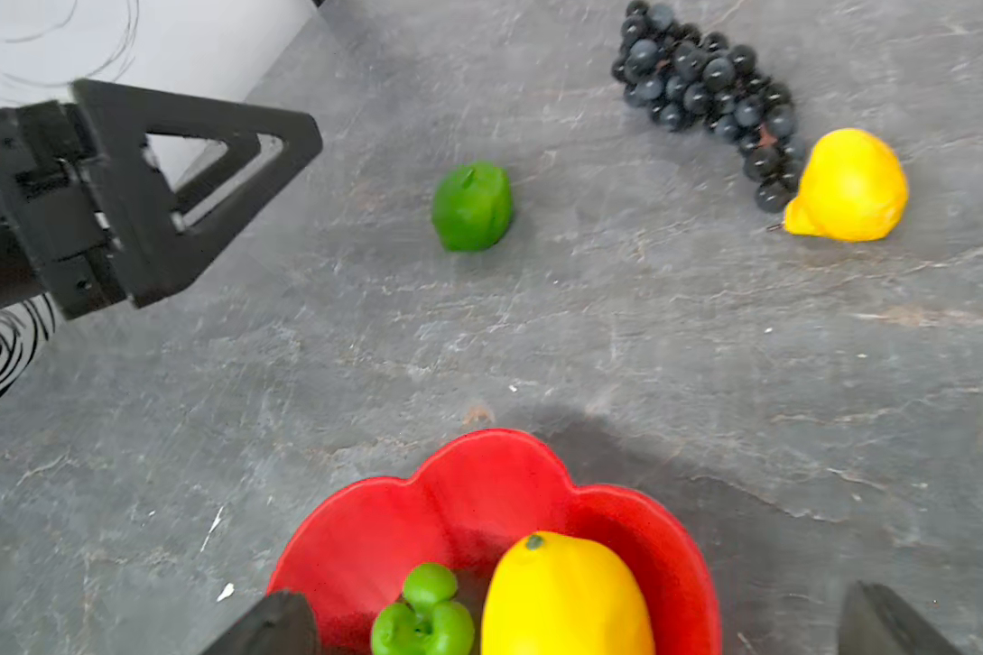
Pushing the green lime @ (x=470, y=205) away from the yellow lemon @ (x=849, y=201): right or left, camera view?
left
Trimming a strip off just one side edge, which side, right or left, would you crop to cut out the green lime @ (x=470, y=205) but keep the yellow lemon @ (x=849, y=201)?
left
